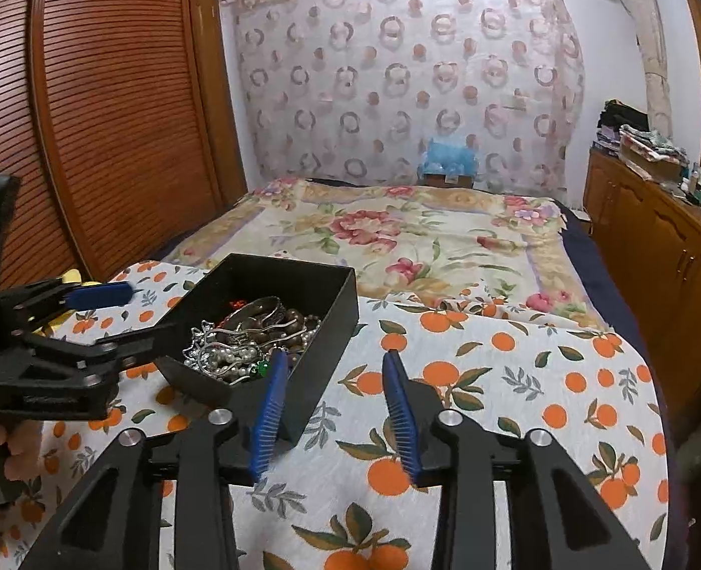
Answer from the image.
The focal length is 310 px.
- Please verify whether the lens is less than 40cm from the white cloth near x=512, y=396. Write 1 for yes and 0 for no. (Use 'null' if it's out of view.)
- 1
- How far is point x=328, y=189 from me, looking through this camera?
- approx. 137.4cm
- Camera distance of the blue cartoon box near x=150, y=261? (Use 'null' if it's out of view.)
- null
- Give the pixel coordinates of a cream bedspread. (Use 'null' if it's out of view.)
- x=412, y=245
